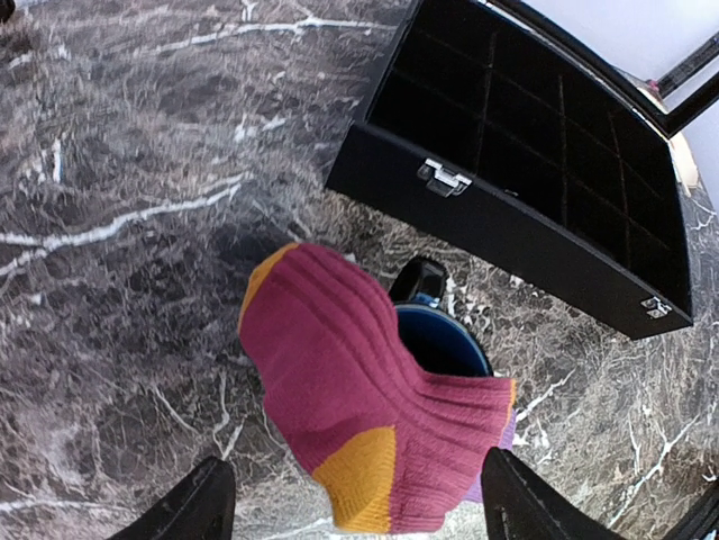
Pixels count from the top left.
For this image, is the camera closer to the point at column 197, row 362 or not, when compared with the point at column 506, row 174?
yes

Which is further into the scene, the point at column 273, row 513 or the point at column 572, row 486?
the point at column 572, row 486

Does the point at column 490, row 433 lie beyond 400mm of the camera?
no

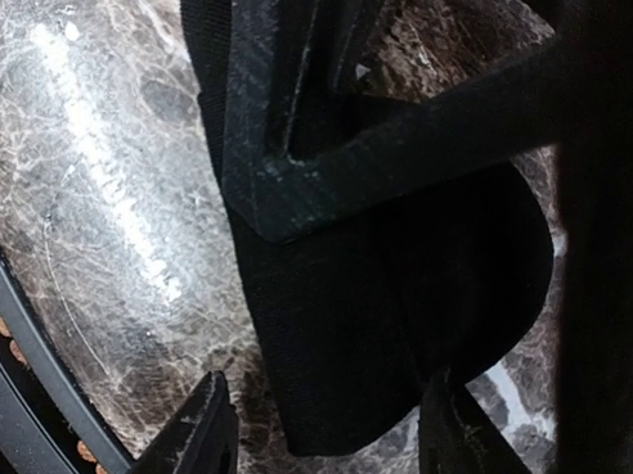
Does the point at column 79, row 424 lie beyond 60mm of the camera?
yes

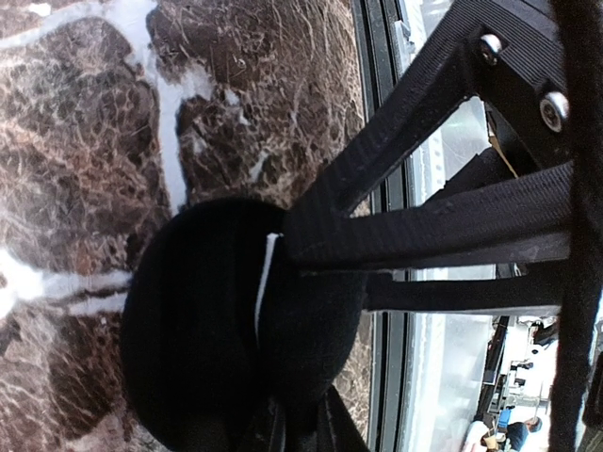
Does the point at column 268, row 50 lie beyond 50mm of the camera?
yes

